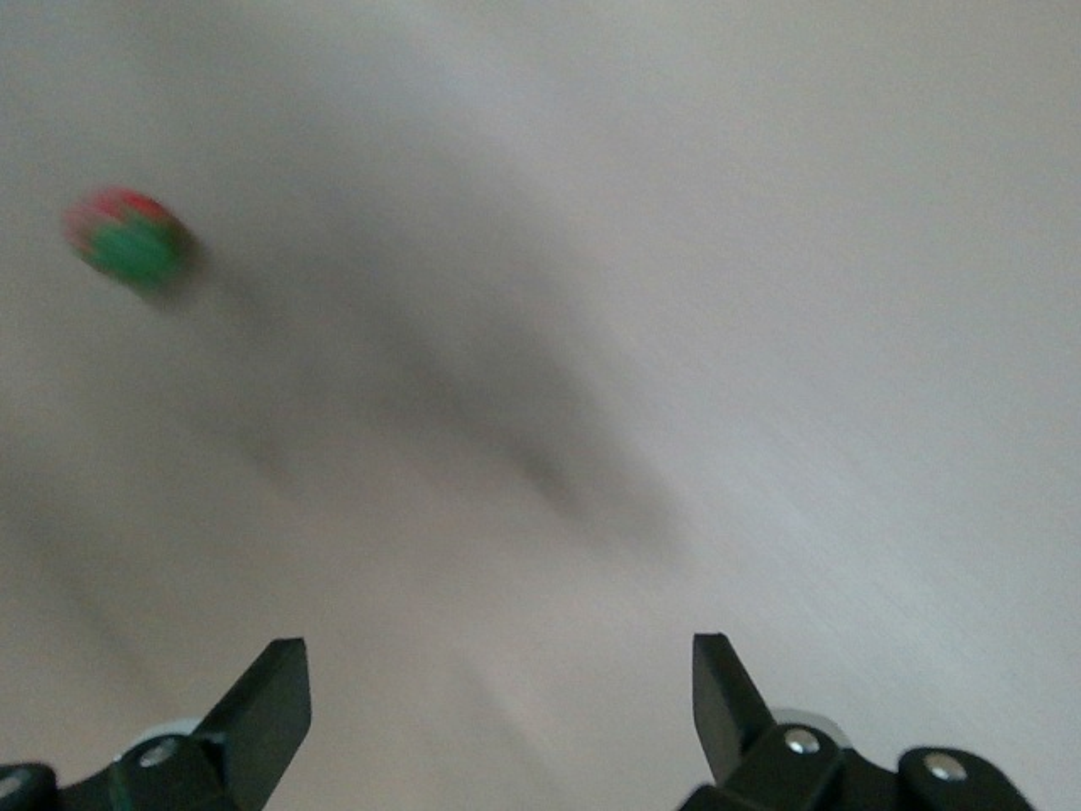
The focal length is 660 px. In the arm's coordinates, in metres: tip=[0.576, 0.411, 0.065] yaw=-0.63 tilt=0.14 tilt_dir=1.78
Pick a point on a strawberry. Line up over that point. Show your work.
Strawberry: pixel (127, 237)
Spot straight below the gripper: (528, 581)
Error right in the image: about -0.137 m
Error up in the image: about 0.119 m
Image right, in the arm's axes = (cos(yaw), sin(yaw)) = (cos(-0.63), sin(-0.63)) = (0.808, -0.589)
Image up, in the arm's axes = (-sin(yaw), cos(yaw)) = (0.589, 0.808)
Move = error right * image right + error up * image up = -0.137 * (0.808, -0.589) + 0.119 * (0.589, 0.808) = (-0.041, 0.177) m
New position = tip + move = (0.576, 0.411) + (-0.041, 0.177) = (0.535, 0.588) m
Length of the move = sqrt((-0.041)^2 + 0.177^2) = 0.182 m
Lined up before the move (within 0.02 m)? 0.182 >= 0.02, so no
